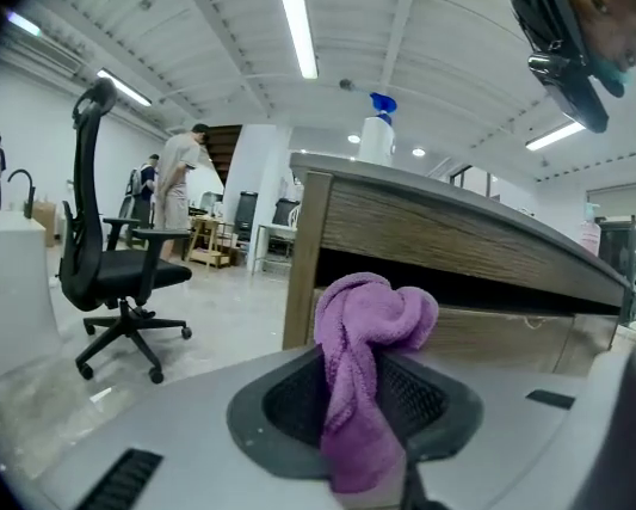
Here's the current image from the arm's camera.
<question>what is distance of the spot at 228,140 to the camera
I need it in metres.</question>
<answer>3.433 m</answer>
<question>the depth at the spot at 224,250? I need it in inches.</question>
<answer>116.0 in</answer>
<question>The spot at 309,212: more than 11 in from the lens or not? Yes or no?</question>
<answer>no</answer>
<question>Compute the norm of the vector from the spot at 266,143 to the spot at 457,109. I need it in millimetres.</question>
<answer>3218 mm</answer>
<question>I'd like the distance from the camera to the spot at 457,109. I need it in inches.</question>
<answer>65.0 in</answer>
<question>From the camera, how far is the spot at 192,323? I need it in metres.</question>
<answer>1.122 m</answer>
